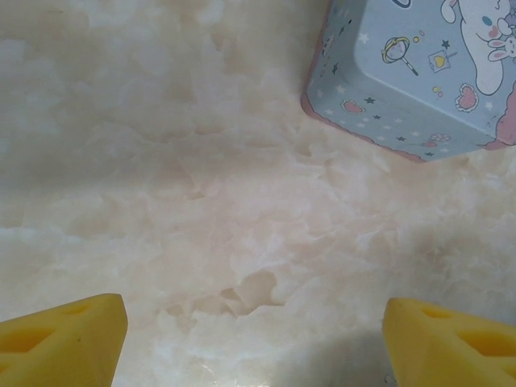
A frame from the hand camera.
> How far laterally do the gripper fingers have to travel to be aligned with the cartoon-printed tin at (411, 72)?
right 88 mm
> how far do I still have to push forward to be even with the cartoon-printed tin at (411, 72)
approx. 121 mm
